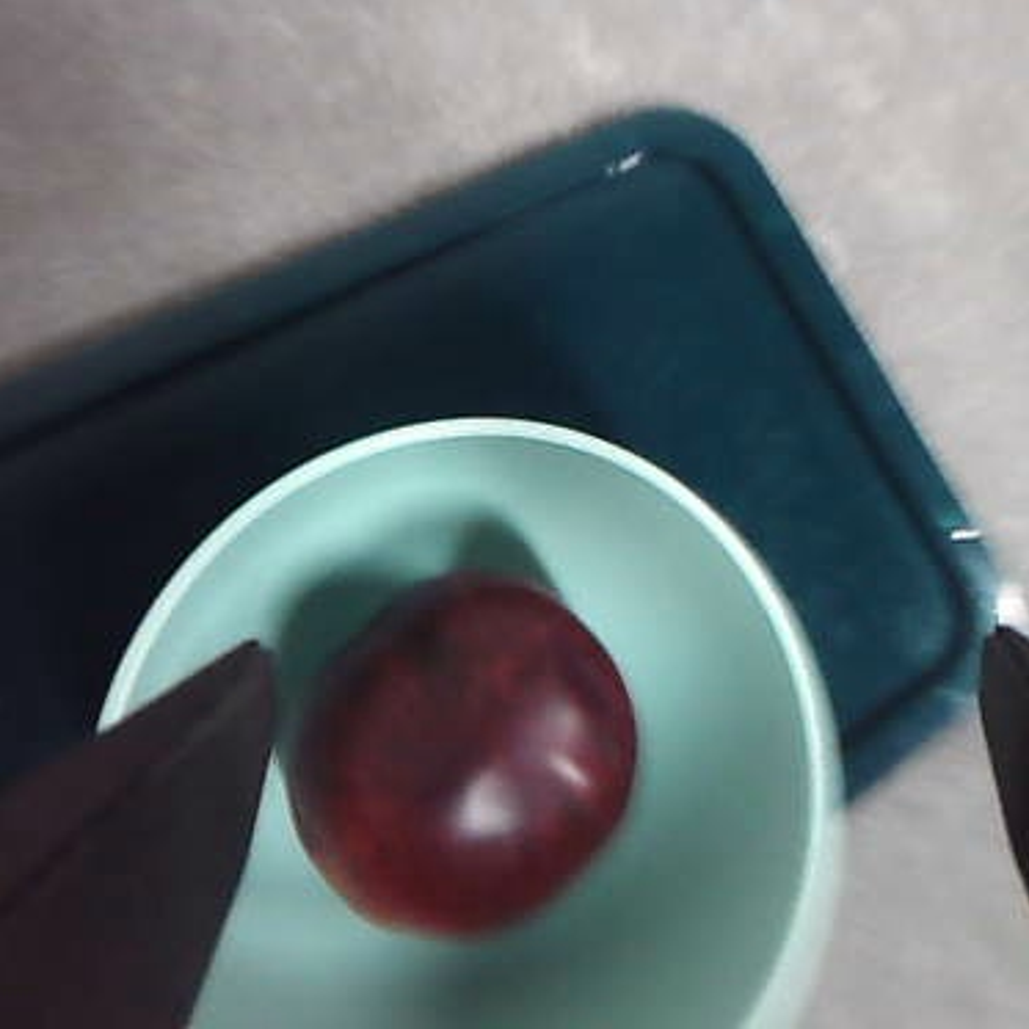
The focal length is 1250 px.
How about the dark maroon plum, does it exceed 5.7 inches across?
No.
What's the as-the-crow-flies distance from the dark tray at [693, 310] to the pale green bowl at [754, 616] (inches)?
3.7 inches.
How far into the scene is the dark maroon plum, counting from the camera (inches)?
8.4 inches.
